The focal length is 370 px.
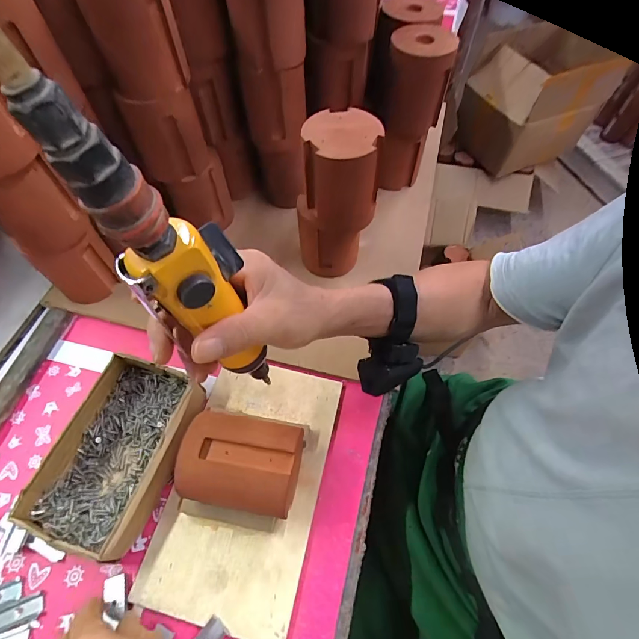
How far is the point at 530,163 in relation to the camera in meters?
1.334

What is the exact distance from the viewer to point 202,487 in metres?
0.320

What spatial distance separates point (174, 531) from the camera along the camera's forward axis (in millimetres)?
354

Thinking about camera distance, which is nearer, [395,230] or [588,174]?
[395,230]

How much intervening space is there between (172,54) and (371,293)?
307mm

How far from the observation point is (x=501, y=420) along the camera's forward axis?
0.348 meters

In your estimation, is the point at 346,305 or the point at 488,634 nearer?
the point at 346,305

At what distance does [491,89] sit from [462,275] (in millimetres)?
1214

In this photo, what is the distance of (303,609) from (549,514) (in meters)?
0.223

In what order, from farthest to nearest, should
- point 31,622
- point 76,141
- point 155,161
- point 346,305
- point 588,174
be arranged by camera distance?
1. point 588,174
2. point 155,161
3. point 31,622
4. point 346,305
5. point 76,141

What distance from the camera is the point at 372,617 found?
421 millimetres

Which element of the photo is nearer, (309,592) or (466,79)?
(309,592)

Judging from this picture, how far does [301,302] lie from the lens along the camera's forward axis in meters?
0.251

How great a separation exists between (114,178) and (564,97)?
56.71 inches

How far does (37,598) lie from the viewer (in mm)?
333

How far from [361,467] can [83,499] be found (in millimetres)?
281

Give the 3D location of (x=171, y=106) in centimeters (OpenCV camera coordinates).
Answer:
(-15.8, -22.8, 39.3)

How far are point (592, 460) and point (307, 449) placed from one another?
0.822 feet

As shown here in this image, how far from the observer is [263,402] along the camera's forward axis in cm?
41.9

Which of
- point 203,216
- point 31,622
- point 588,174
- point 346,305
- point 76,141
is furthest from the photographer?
point 588,174

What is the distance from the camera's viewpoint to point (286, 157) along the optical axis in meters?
0.501

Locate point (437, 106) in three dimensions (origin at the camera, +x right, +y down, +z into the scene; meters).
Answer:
(0.154, -0.278, 0.479)

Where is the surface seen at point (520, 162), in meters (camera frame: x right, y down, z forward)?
(0.713, -0.559, 1.303)
